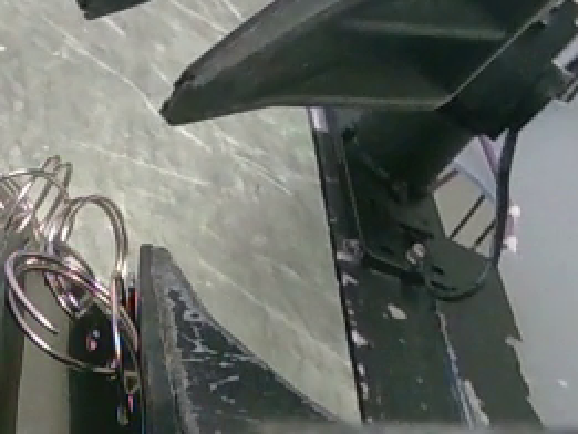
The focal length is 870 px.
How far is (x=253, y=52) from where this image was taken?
6.36 inches

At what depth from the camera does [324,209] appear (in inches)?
21.02

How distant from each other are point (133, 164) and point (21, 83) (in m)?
0.08

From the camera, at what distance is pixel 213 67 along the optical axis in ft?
0.53

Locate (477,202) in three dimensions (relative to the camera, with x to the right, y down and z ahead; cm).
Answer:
(12.6, -1.1, 63.1)

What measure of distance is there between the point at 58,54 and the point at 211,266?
16.3 centimetres

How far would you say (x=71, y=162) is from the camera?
43.7 cm

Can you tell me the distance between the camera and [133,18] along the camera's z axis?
1.863 ft

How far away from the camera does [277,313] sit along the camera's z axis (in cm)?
44.6

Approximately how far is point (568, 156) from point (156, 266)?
703 millimetres

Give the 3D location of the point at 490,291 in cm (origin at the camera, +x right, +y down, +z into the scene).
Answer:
(11.9, 4.4, 56.2)

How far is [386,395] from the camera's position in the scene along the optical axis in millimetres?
448

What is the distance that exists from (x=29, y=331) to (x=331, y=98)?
9.0 centimetres

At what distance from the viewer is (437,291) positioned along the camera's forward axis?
20.66 inches

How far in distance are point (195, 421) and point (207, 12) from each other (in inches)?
22.82

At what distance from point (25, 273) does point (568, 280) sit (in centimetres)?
54.1

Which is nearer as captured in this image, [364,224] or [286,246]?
[286,246]

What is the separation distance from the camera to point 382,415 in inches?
17.17

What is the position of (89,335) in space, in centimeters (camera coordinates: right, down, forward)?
(-3.2, 1.9, 13.7)
